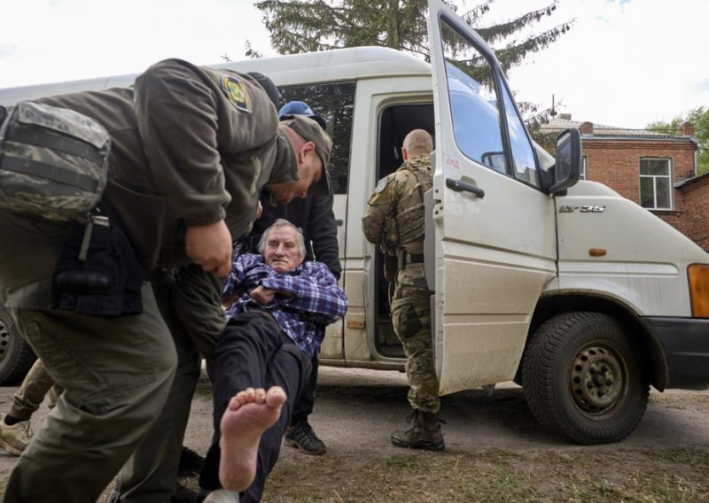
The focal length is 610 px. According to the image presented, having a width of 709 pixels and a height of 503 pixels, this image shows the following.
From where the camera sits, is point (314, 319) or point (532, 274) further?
point (532, 274)

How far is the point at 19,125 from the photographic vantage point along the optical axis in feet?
4.57

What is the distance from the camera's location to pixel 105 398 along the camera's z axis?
1.61 metres

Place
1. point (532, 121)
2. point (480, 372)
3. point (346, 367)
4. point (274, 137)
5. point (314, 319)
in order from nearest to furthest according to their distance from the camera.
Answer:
point (274, 137), point (314, 319), point (480, 372), point (346, 367), point (532, 121)

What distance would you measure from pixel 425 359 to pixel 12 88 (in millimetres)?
4438

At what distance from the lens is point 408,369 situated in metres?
3.55

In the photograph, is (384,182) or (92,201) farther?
(384,182)

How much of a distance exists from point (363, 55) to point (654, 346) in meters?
2.79

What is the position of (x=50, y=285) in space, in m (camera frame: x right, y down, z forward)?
(-0.77, 0.09, 1.54)

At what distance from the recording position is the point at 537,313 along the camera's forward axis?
12.9 feet

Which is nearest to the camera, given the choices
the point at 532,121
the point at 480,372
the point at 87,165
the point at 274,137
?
the point at 87,165

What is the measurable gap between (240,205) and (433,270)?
1.56 m

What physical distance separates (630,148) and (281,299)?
25.3 meters

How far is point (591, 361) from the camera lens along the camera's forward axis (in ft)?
12.3

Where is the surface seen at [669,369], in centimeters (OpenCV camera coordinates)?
(190, 72, 366)

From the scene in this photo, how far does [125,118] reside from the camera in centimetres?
171

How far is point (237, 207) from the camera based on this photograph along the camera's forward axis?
199cm

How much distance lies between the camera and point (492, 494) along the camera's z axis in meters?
2.73

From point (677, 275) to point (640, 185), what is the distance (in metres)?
23.1

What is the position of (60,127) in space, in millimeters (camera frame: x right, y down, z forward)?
(-701, -295, 1444)

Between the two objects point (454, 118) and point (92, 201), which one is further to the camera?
point (454, 118)

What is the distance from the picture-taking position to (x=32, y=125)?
1410mm

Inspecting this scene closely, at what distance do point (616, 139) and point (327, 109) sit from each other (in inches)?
921
